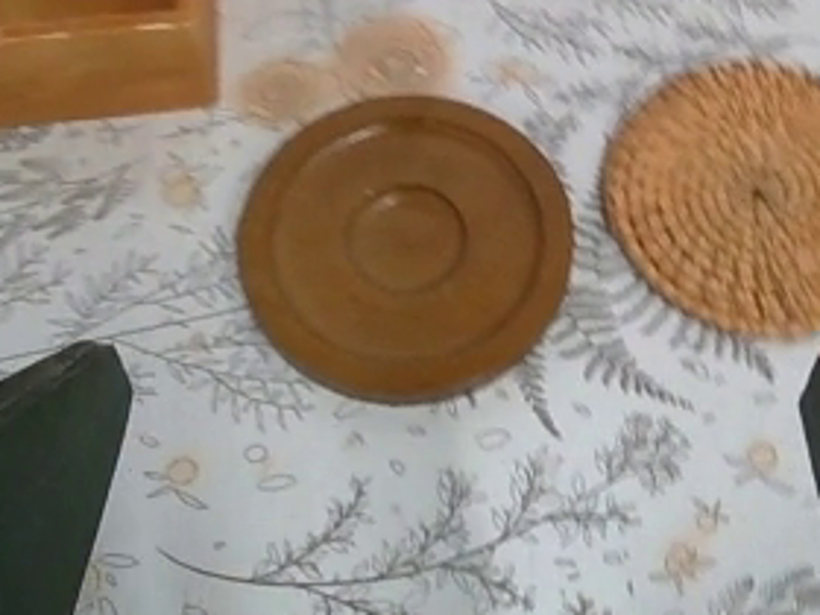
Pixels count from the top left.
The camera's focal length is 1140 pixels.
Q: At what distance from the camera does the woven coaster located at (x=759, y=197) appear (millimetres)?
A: 388 mm
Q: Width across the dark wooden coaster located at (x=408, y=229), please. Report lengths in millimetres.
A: 106 mm
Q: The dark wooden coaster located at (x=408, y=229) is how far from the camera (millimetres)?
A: 375 mm
